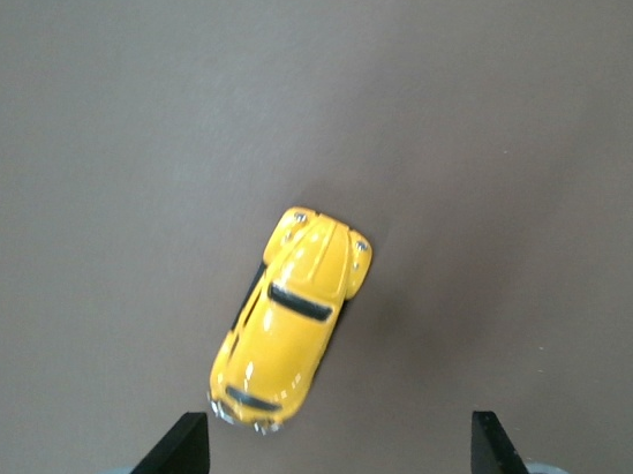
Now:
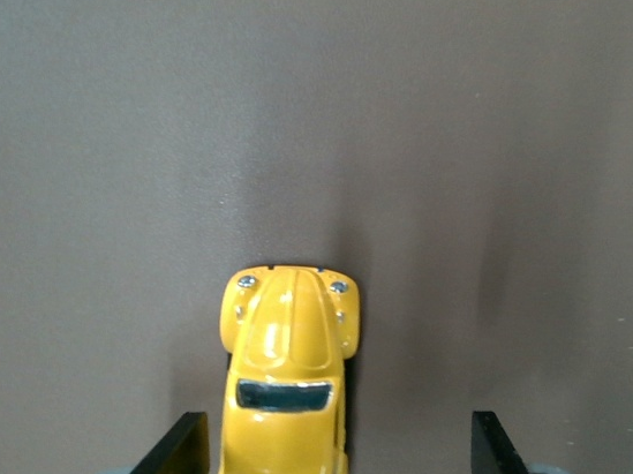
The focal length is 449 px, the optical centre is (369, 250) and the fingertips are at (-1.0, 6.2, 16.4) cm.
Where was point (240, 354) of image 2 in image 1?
[277, 266]
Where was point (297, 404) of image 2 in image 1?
[306, 313]
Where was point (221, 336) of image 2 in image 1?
[265, 251]
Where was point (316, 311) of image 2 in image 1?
[341, 256]
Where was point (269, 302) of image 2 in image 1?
[310, 238]
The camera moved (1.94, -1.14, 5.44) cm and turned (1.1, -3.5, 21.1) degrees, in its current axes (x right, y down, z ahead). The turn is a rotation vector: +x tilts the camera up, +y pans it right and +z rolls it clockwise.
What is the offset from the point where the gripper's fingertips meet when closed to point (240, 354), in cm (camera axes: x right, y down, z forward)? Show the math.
Same point in image 1: (277, 266)
Lens distortion: small
Without the rotation = (277, 266) rotated by (-1.1, 3.5, -21.1) degrees = (318, 301)
Disparity in x = 318 - 240 = 78 px
Pixels from centre = 318 - 369 = -51 px
Depth = (focal length · move right - pixels from centre · move ahead) / disparity = (449 · 1.94 - (-51) · 5.44) / 78 = (871.06 - (-277.44)) / 78 = 1148.5 / 78 = 14.7 cm
Right of the camera = (x - centre x) · depth / focal length = (240 - 369) · 14.7 / 449 = -4.2 cm
Down from the camera = (y - centre y) · depth / focal length = (354 - 250) · 14.7 / 449 = 3.4 cm
From the fingertips = (right, down, depth) - fingertips = (-4.2, 3.4, 14.7) - (-1.0, 6.2, 16.4) = (-3.2, -2.8, -1.7) cm
Between the fingers? no
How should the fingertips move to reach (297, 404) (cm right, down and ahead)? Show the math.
Same point in image 1: (306, 313)
Lens distortion: small
Without the rotation = (306, 313) rotated by (-1.1, 3.5, -21.1) degrees = (361, 335)
Disparity in y = 335 - 404 = -69 px
Pixels from centre = 335 - 250 = 85 px
Depth = (focal length · move down - pixels from centre · move ahead) / disparity = (449 · (-1.14) - 85 · 5.44) / (-69) = (-511.86 - 462.4) / (-69) = -974.26 / (-69) = 14.1 cm
Right of the camera = (x - centre x) · depth / focal length = (297 - 369) · 14.1 / 449 = -2.3 cm
Down from the camera = (y - centre y) · depth / focal length = (404 - 250) · 14.1 / 449 = 4.8 cm
From the fingertips = (right, down, depth) - fingertips = (-2.3, 4.8, 14.1) - (-1.0, 6.2, 16.4) = (-1.3, -1.4, -2.3) cm
Between the fingers? maybe
